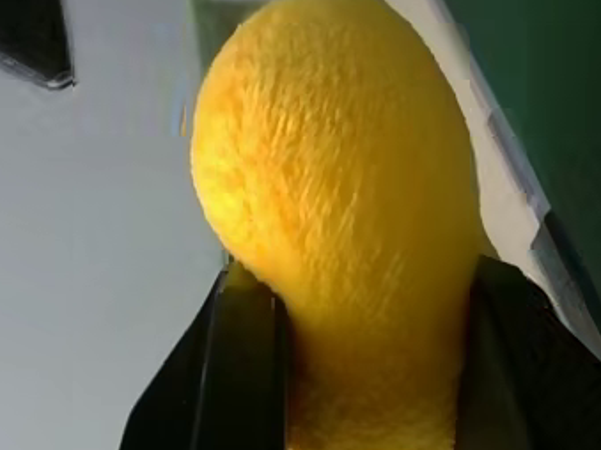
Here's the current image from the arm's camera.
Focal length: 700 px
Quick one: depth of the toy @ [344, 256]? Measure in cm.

7.5 cm.

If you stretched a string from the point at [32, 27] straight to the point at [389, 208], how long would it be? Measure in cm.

14.0 cm.

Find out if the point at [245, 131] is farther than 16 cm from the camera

No.

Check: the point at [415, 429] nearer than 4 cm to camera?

No.

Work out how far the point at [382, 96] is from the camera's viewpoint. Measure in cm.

7.6 cm.

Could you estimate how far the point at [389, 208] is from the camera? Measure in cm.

7.5 cm.

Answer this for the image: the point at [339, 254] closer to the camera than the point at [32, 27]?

Yes.

